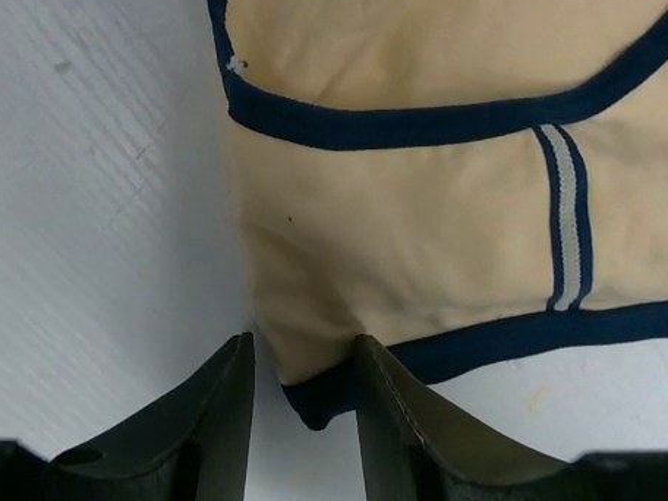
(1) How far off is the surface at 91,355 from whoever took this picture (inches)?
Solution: 5.9
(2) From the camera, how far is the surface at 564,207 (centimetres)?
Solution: 13.8
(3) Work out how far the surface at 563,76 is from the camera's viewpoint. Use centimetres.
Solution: 13.9
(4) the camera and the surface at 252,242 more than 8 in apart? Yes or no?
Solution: no
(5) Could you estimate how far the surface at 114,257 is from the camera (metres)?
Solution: 0.141
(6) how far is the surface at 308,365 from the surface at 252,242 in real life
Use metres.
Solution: 0.036
